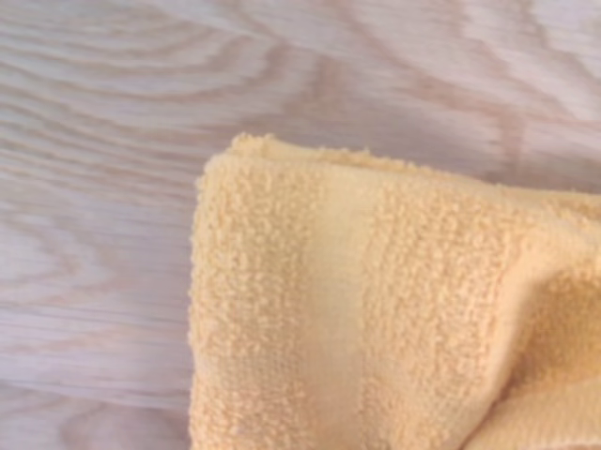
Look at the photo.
**Need depth of the spot at pixel (105, 303) from the camera. A rough figure will do.**
0.15 m

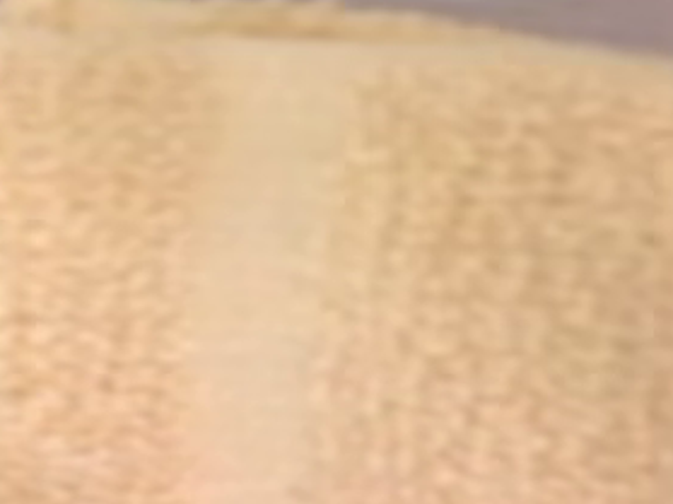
**Need depth of the spot at pixel (519, 15) from the camera. A rough figure will do.**
0.16 m

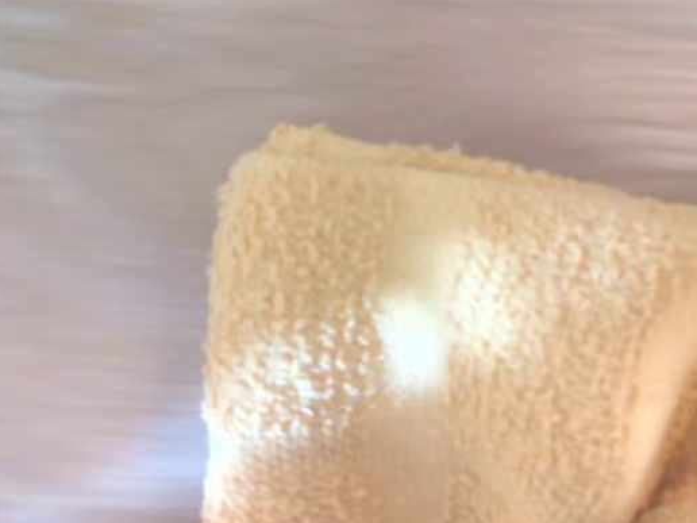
**Need depth of the spot at pixel (207, 197) from the camera. A rough figure will do.**
0.16 m

